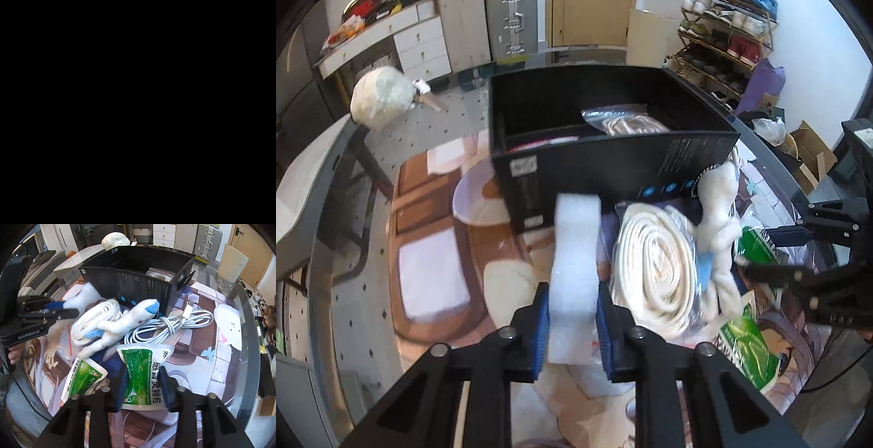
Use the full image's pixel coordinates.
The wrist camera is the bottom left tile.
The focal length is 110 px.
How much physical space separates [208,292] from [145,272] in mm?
155

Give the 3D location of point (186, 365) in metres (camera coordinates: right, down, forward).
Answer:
(0.058, 0.029, 0.130)

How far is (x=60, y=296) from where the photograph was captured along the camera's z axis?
0.21 meters

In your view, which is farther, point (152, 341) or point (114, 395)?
point (152, 341)

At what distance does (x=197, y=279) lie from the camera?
88.5 centimetres

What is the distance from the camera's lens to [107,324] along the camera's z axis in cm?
11.1

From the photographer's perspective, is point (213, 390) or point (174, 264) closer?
point (213, 390)

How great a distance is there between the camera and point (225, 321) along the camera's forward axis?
15.5 centimetres

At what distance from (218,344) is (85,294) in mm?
243

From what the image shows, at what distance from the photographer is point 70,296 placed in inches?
7.99

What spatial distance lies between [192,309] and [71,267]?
927mm

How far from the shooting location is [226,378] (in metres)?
0.12

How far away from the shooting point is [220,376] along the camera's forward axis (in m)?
0.12

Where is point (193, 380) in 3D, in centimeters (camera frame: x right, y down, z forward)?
(6.6, 4.9, 12.2)

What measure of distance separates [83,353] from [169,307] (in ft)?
0.42

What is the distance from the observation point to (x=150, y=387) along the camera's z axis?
10.7cm

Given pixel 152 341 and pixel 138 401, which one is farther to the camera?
pixel 152 341

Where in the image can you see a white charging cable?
(172, 326)

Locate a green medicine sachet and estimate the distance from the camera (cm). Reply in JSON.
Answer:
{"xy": [143, 372], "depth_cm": 11.2}
